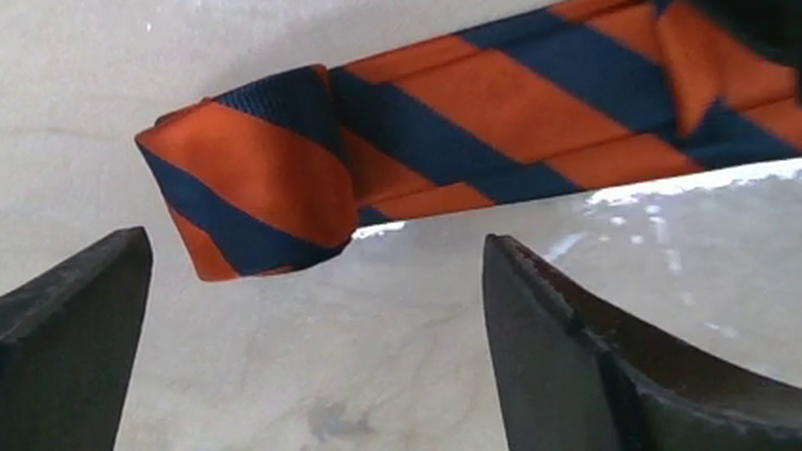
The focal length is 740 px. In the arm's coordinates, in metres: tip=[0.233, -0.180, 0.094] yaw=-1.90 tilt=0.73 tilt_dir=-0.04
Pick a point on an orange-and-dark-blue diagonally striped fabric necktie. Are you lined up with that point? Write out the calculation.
Orange-and-dark-blue diagonally striped fabric necktie: pixel (612, 87)
Where the gripper would land, going straight down: (356, 209)
Offset right in the image ≈ 0.063 m
Offset up in the image ≈ 0.030 m
Image right, in the arm's axes = (cos(yaw), sin(yaw)) = (cos(-1.90), sin(-1.90)) = (-0.323, -0.946)
Image up, in the arm's axes = (-sin(yaw), cos(yaw)) = (0.946, -0.323)
Move = offset right × image right + offset up × image up = 0.063 × (-0.323, -0.946) + 0.030 × (0.946, -0.323) = (0.008, -0.069) m
Goal = tip + move = (0.233, -0.180) + (0.008, -0.069) = (0.241, -0.249) m
Length of the move = √(0.008² + (-0.069)²) = 0.069 m
Lined up (within 0.02 m)? 0.069 ≥ 0.02, so no
